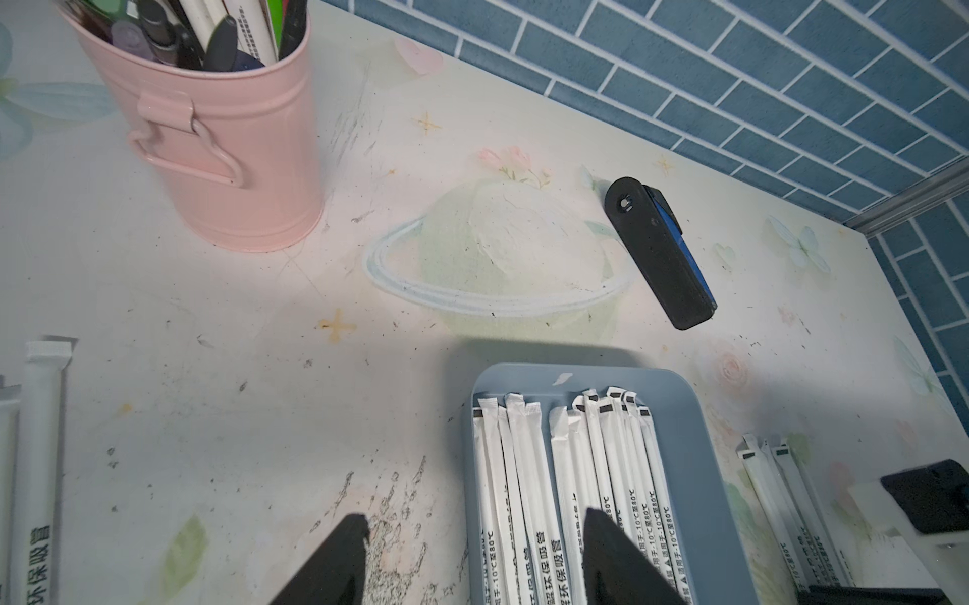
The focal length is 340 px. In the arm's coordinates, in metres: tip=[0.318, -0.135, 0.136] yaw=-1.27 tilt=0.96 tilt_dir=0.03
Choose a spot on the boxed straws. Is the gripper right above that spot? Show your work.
Boxed straws: pixel (536, 472)
Where the gripper would land: (397, 504)
Gap right in the image ~ 0.087 m
Gap up in the image ~ 0.017 m
Image right, in the arm's axes = (cos(yaw), sin(yaw)) = (cos(-1.27), sin(-1.27)) = (0.296, -0.955)
Image up, in the arm's axes = (-sin(yaw), cos(yaw)) = (0.955, 0.296)
Move = gap right * image right + gap up * image up = 0.087 * (0.296, -0.955) + 0.017 * (0.955, 0.296) = (0.042, -0.078) m
Target = tip + move = (0.318, -0.135) + (0.042, -0.078) = (0.360, -0.213) m
Distance to move = sqrt(0.042**2 + (-0.078)**2) = 0.089 m
Lined up (within 0.02 m)? 0.089 >= 0.02, so no
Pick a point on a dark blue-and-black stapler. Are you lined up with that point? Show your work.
Dark blue-and-black stapler: pixel (659, 255)
Where the gripper would land: (397, 504)
Gap right in the image ~ 0.238 m
Gap up in the image ~ 0.207 m
Image right, in the arm's axes = (cos(yaw), sin(yaw)) = (cos(-1.27), sin(-1.27)) = (0.296, -0.955)
Image up, in the arm's axes = (-sin(yaw), cos(yaw)) = (0.955, 0.296)
Move = gap right * image right + gap up * image up = 0.238 * (0.296, -0.955) + 0.207 * (0.955, 0.296) = (0.268, -0.166) m
Target = tip + move = (0.318, -0.135) + (0.268, -0.166) = (0.586, -0.301) m
Distance to move = sqrt(0.268**2 + (-0.166)**2) = 0.315 m
Lined up (within 0.02 m)? 0.315 >= 0.02, so no
